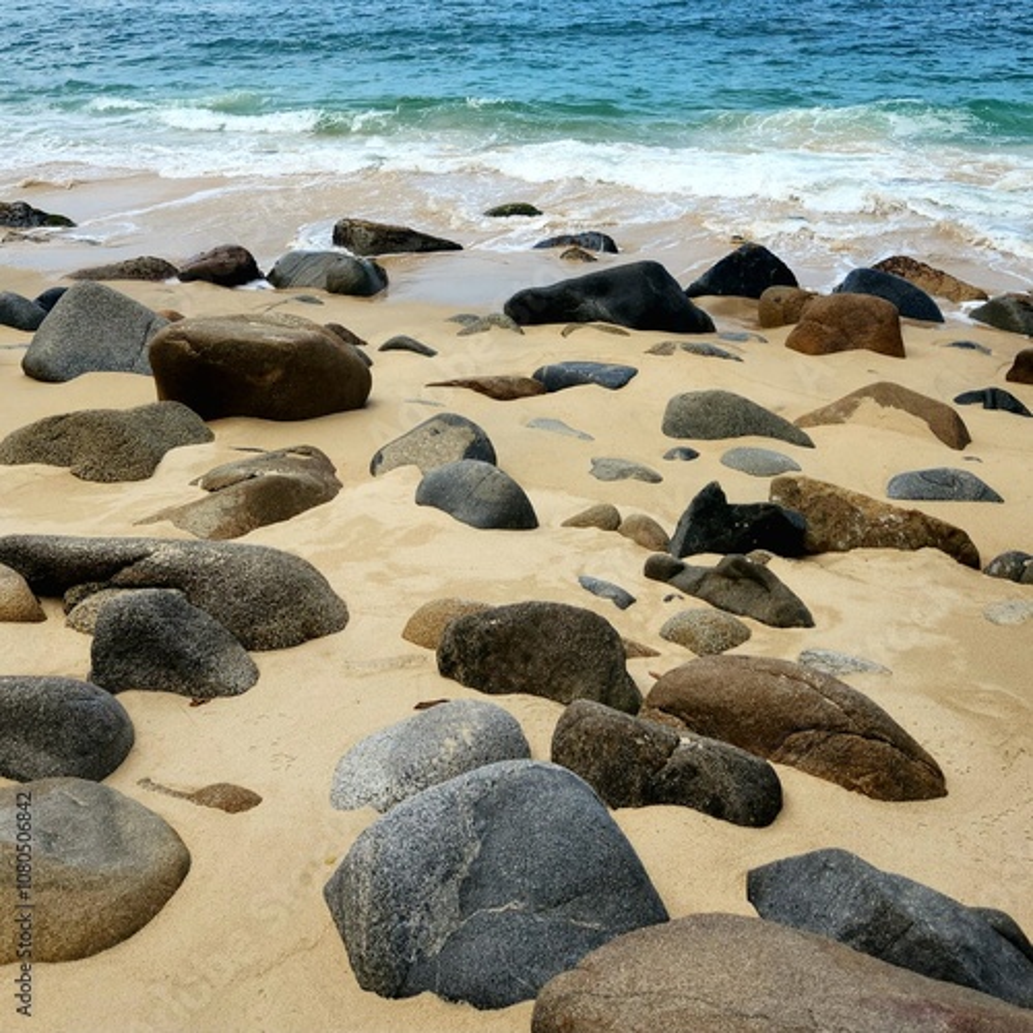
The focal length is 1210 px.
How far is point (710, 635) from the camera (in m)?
4.020
